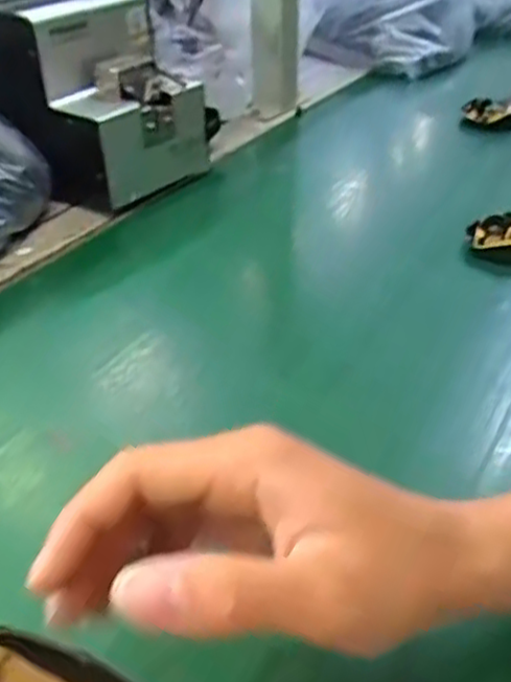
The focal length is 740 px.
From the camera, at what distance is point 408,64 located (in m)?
0.941

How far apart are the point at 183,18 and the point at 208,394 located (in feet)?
1.635

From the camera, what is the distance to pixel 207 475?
22.5 cm

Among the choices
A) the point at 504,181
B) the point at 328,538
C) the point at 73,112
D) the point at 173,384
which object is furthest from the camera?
the point at 504,181

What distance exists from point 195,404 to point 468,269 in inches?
14.57

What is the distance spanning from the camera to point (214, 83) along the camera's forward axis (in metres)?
0.867

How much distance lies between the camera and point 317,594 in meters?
0.201

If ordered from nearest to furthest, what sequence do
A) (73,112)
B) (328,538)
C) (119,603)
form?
1. (119,603)
2. (328,538)
3. (73,112)

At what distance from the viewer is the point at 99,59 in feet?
1.993

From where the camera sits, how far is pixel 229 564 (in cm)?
20.0

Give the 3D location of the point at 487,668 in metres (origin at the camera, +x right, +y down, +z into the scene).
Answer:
(0.096, 0.135, 0.295)

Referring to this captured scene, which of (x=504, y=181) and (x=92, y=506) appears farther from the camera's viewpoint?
(x=504, y=181)

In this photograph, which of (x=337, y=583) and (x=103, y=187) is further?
(x=103, y=187)

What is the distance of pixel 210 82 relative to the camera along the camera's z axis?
0.870m

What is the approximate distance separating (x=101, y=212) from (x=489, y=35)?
0.783 metres

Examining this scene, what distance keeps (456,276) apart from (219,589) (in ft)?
1.318

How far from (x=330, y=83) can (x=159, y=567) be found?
3.306 ft

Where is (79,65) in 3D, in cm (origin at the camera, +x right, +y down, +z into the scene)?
(-14.0, -22.0, 60.8)

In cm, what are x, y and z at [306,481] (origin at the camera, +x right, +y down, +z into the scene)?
(1.6, 4.3, 22.3)

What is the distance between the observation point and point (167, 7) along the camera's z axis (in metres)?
0.949

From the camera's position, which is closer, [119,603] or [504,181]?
[119,603]

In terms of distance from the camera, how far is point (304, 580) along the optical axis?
0.202 metres
